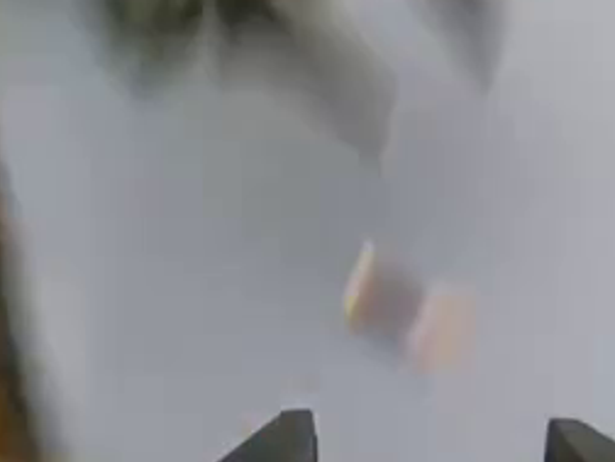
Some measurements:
The distance from the camera to the point at (257, 446) comes out to 9.0 cm.
The distance from the camera to the point at (606, 47) comes out to 40.6 cm.
The distance from the camera to the point at (10, 23) comes out to 54.4 cm.
The distance from the camera to the point at (98, 451) comes out to 36.8 cm.
The distance from the camera to the point at (372, 184) comes out to 40.2 cm.
The distance from the camera to the point at (462, 152) comes out to 39.7 cm.
Looking through the camera, the point at (15, 69) is about 51.9 cm away.
The 3D distance between the point at (10, 23) and the point at (372, 184) comes to 28.9 cm.
